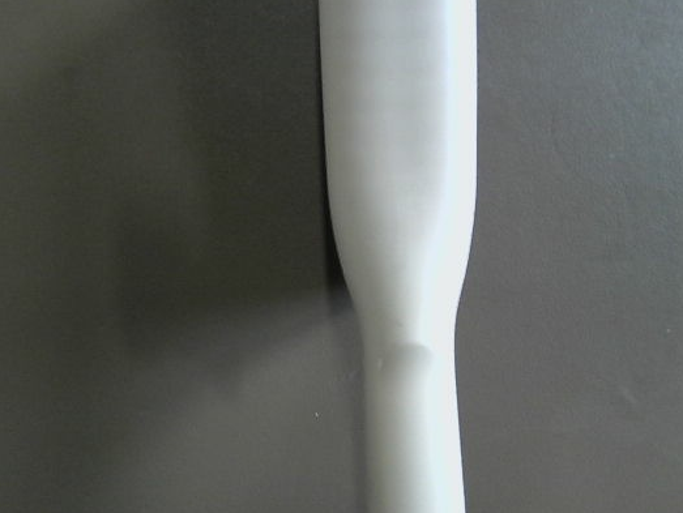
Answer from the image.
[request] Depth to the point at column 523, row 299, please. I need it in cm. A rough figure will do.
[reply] 22cm.
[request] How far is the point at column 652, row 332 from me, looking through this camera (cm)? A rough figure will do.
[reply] 22cm.
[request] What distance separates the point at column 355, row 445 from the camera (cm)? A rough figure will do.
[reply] 22cm.
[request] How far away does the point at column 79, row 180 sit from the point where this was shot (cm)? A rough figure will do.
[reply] 21cm.
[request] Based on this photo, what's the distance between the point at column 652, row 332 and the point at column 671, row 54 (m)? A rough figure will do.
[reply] 0.10m.
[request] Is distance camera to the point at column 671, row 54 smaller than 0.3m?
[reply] Yes.
